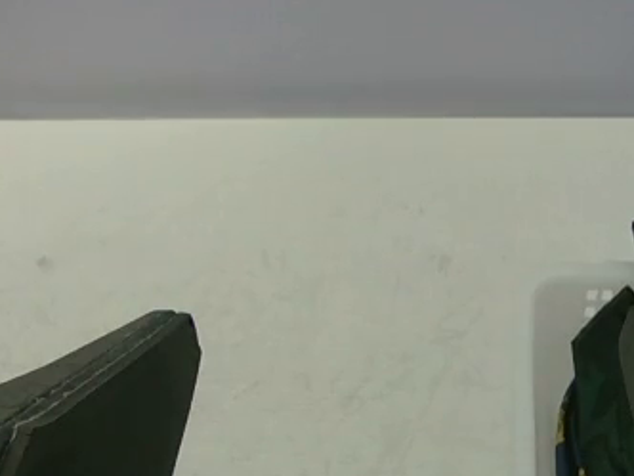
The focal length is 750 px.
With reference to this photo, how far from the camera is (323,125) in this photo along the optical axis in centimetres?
88.4

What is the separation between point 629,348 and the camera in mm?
137

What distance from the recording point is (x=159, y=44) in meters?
0.926

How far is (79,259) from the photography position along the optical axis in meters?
0.746

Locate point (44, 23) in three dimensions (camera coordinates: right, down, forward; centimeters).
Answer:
(-32.4, -25.8, 93.9)

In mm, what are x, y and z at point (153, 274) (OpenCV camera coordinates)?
(-148, 33, 718)

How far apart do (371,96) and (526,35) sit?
0.656 feet

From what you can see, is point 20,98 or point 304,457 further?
point 20,98

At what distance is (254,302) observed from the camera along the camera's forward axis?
2.205 feet

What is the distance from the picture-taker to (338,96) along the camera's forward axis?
36.38 inches

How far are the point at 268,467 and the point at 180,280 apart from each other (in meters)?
0.223

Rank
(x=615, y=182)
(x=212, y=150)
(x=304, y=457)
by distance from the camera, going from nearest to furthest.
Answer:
(x=304, y=457) → (x=615, y=182) → (x=212, y=150)

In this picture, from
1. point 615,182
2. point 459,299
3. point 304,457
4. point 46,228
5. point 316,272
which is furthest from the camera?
point 46,228

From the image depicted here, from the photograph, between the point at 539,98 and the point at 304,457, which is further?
the point at 539,98

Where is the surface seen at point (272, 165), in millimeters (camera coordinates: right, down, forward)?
(-47, -80, 832)

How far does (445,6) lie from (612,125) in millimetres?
230

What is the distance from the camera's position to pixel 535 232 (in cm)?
69.5

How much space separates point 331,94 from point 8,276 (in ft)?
1.360

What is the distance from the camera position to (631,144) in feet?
2.569

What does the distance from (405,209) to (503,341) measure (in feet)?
0.635

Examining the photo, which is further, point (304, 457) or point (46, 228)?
point (46, 228)

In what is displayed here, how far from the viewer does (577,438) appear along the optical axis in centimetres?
48.0

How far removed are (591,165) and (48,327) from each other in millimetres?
546
